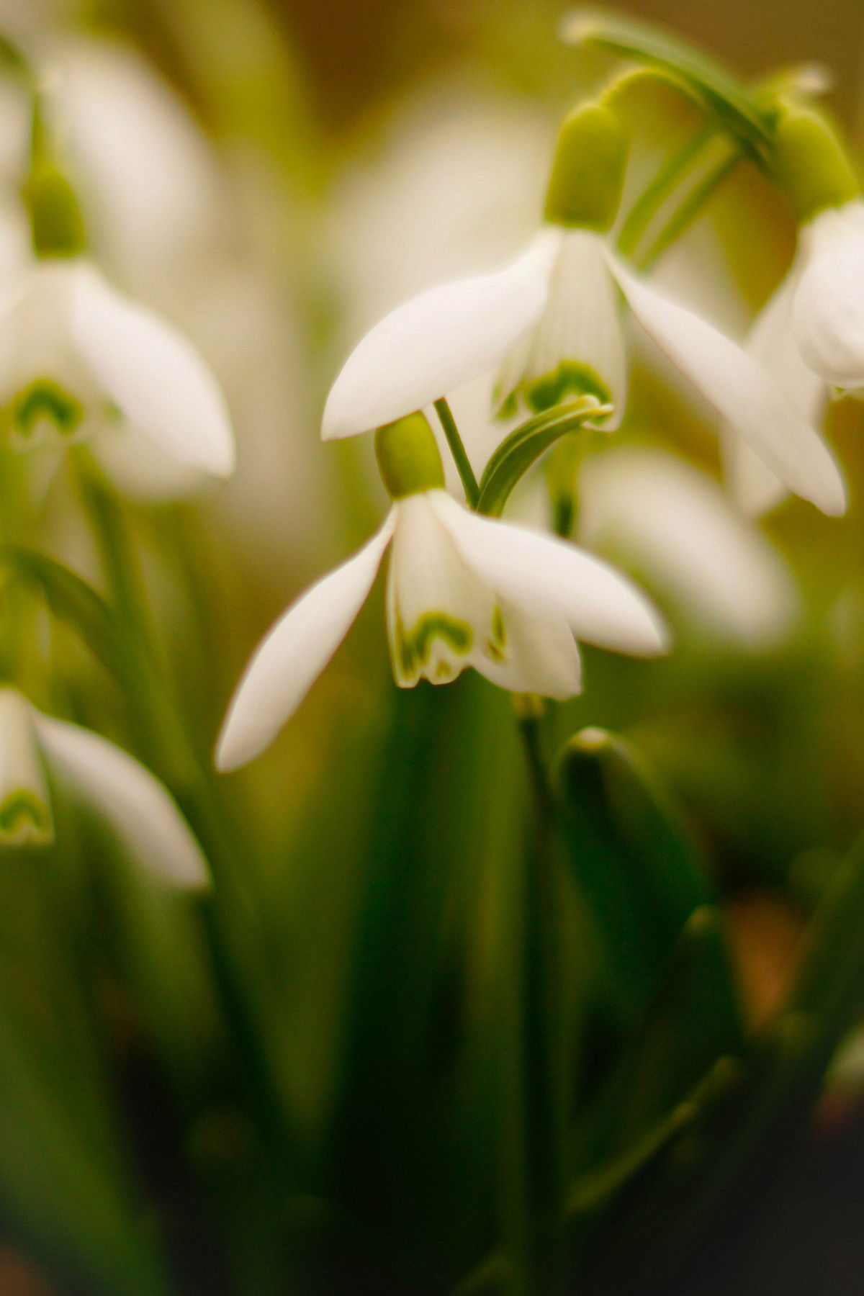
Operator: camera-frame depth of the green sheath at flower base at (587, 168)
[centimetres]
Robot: 11.0 cm
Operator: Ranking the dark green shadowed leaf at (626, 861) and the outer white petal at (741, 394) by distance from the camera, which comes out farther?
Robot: The dark green shadowed leaf
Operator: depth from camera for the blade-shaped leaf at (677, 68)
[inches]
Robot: 4.5 in
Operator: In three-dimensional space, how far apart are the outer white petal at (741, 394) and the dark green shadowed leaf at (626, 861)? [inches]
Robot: 1.6 in
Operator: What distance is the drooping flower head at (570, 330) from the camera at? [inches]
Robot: 4.3 in
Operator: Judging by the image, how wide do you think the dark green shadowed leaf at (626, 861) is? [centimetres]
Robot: 0.9 cm
